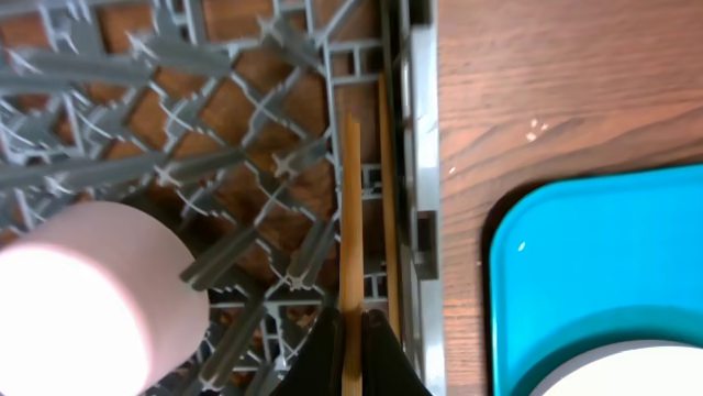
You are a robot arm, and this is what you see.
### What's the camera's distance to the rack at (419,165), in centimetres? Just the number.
13.4

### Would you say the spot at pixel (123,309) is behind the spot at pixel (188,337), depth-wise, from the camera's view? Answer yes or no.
No.

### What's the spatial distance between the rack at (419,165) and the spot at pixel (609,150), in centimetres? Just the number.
16.6

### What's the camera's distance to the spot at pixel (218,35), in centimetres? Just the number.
22.0

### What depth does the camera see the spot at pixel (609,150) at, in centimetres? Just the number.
22.5

